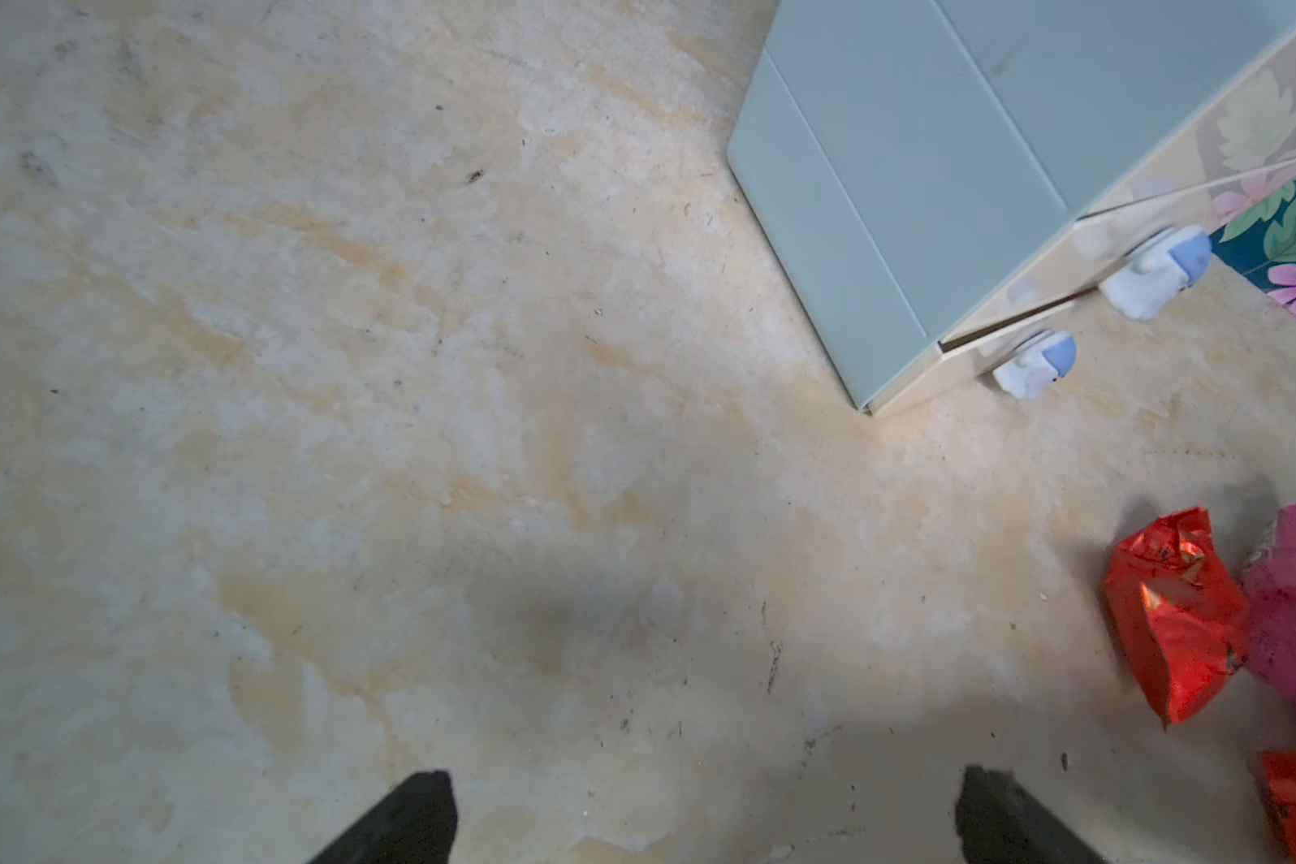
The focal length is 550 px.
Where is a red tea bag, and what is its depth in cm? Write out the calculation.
Pixel: (1178, 603)
Endpoints: (1143, 530), (1214, 694)
Apparent span = √((1214 - 1143)² + (694 - 530)²) = 179 px
True span ≈ 7.0 cm
Depth = focal length · true span / apparent span = 550 · 7.0 / 179 = 21.5 cm
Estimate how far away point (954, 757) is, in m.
0.200
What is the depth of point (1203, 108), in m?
0.112
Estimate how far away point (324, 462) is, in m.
0.168
